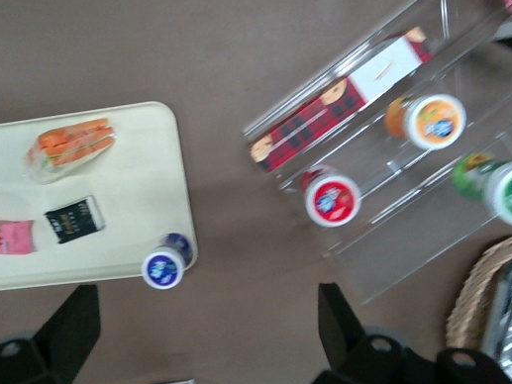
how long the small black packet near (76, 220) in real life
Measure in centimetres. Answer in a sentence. In real life, the small black packet near (76, 220) is about 7.3 cm long.
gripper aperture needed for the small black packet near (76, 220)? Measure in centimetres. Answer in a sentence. Measured across, the small black packet near (76, 220) comes to 5.1 cm.
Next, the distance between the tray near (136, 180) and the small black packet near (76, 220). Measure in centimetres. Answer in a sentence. The actual distance between the tray near (136, 180) and the small black packet near (76, 220) is close to 10.5 cm.
